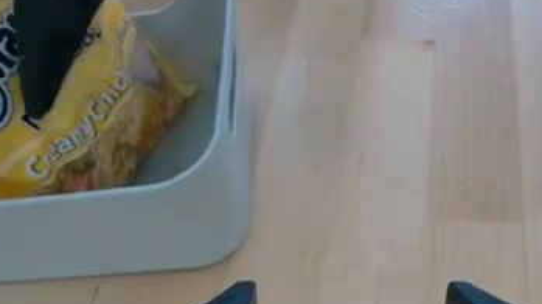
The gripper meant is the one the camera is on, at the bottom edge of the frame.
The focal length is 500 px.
Tell me whether the jaws would still fall short of the yellow packet seen at column 20, row 154 once pushed 20 centimeters along their axis. Yes or no?
no
Along the direction of approach, how far does the pale grey bin seen at column 165, row 224 lie ahead of the tips in cm?
about 10.0 centimeters
Are you pointing at the pale grey bin seen at column 165, row 224 closely enough that the miss is under 3 centimeters? Yes or no?
no
Where does the yellow packet seen at column 20, row 154 lie vertically with respect to the gripper's line of approach, according to the wrist camera in cm?
1.0 centimeters up
Is the yellow packet seen at column 20, row 154 located on the left relative to the gripper in this image? Yes or no?
yes
